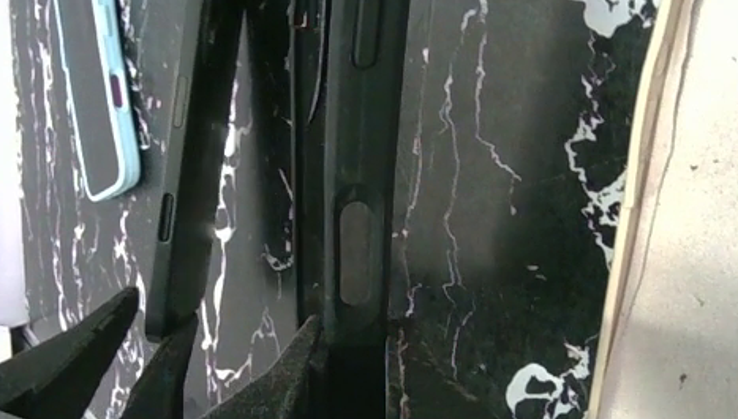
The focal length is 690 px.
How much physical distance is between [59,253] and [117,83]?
0.213 meters

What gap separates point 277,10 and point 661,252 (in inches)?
7.36

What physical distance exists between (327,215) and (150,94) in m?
0.299

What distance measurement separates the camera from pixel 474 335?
214 mm

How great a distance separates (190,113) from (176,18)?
11.2cm

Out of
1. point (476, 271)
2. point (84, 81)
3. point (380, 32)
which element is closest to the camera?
point (380, 32)

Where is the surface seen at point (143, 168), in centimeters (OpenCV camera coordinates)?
(-13.1, -2.3, 40.7)

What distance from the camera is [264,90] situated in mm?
297

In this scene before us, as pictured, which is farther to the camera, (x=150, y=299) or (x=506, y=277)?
(x=150, y=299)

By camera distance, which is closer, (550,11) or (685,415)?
(685,415)

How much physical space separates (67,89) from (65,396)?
32.5cm

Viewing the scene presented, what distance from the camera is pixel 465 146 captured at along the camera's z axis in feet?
0.693

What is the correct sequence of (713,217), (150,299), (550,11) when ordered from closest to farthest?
(713,217), (550,11), (150,299)

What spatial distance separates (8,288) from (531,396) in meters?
0.613

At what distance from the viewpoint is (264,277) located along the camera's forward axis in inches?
12.26

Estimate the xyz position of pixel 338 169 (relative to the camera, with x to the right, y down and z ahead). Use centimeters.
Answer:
(-0.5, -0.7, 11.7)

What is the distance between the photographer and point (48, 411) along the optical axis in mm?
222

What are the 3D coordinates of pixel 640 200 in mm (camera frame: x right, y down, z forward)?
(65, -2, 161)

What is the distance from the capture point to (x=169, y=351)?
249mm

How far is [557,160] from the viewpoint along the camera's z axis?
0.609ft

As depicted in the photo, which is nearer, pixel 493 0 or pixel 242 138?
pixel 493 0

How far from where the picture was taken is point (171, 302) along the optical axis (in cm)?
26.2

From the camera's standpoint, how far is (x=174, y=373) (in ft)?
0.808
